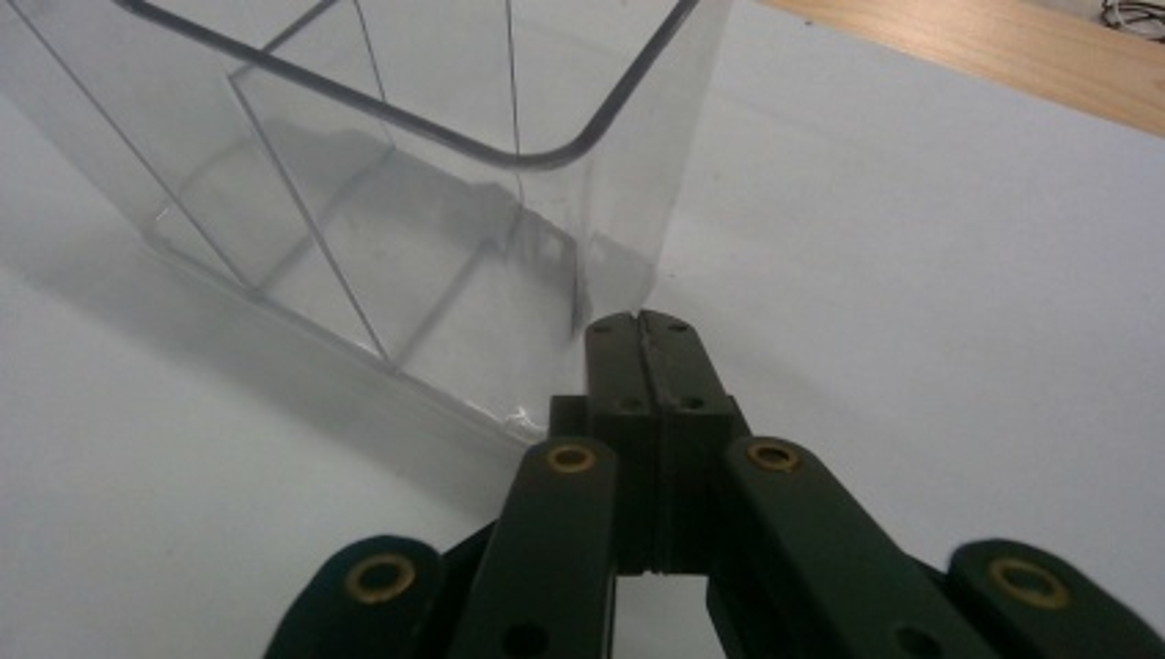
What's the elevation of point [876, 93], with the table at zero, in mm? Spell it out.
Zero millimetres

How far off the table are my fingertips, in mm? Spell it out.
Twenty-eight millimetres

